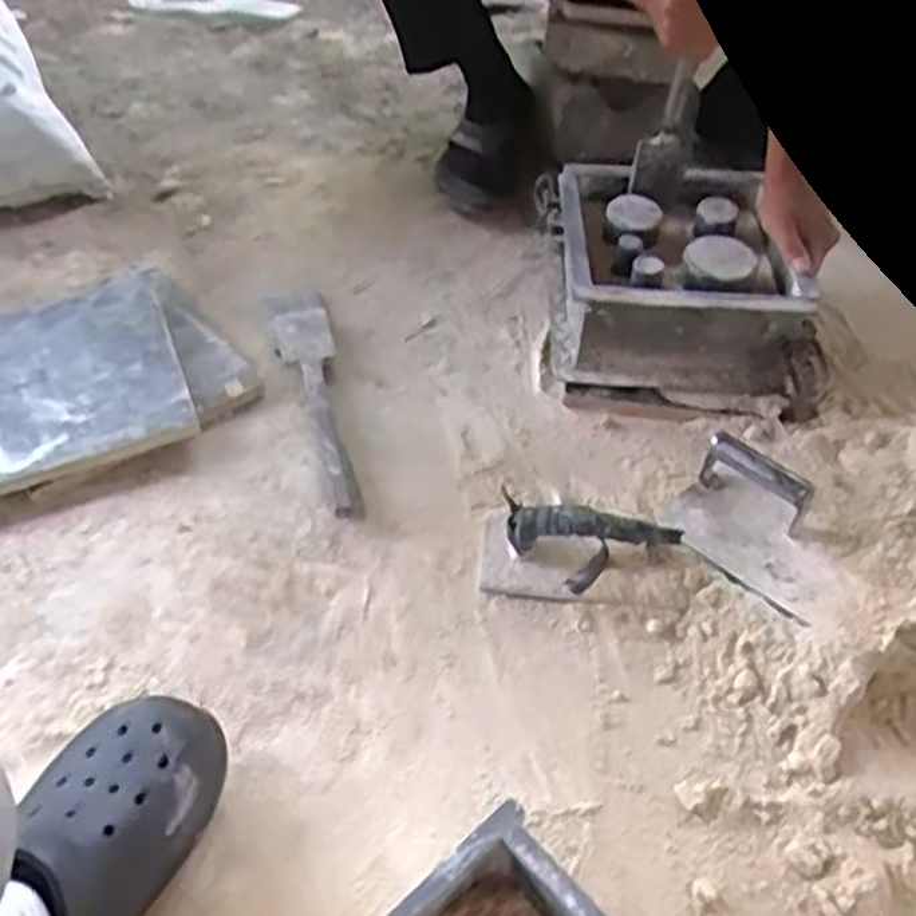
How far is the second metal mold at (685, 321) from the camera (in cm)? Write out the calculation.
Opposite edges: (547, 292), (819, 292)
True size ≈ 29.4 cm
Size in pixels = 819 - 547 = 272 px
Focal length ≈ 940 px
Depth = focal length * true size / size in pixels = 940 * 29.4 / 272 = 101.6 cm
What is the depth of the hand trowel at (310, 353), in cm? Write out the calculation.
Opposite edges: (292, 296), (342, 517)
True size ≈ 23.0 cm
Size in pixels = sqrt((342 - 292)^2 + (517 - 296)^2) = 227 px
Depth = focal length * true size / size in pixels = 940 * 23.0 / 227 = 95.2 cm
